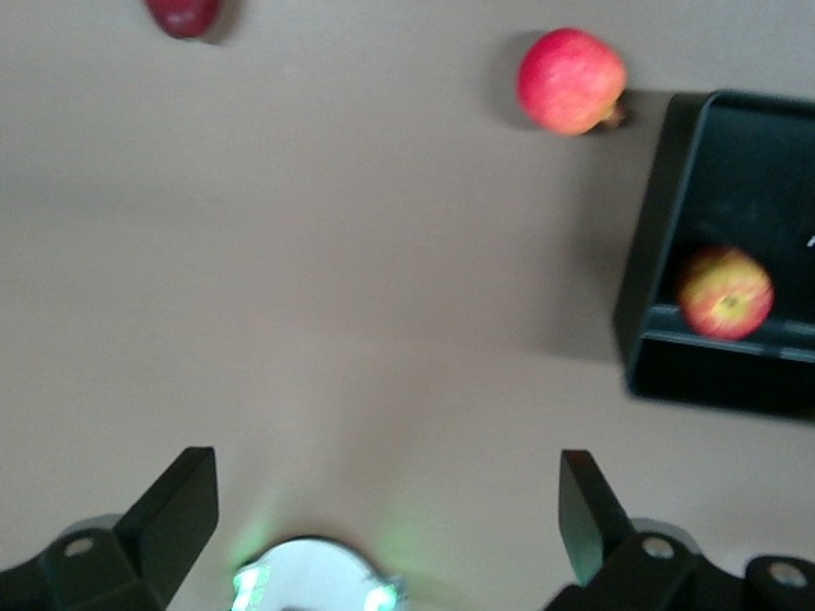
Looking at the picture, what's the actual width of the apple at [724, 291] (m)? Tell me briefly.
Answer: The width across the apple at [724, 291] works out to 0.07 meters.
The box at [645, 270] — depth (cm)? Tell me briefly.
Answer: The box at [645, 270] sits 45 centimeters from the camera.
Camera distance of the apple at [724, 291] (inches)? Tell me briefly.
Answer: The camera sees the apple at [724, 291] at a depth of 18 inches.
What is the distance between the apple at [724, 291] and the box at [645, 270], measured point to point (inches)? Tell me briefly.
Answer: The distance of the apple at [724, 291] from the box at [645, 270] is about 3 inches.
